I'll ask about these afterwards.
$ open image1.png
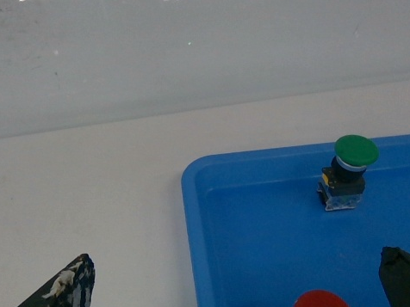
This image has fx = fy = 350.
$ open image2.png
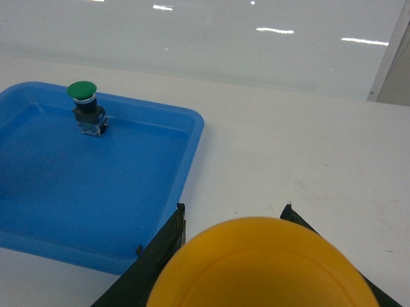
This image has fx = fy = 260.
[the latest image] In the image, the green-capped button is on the left.
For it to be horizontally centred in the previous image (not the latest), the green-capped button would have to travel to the left.
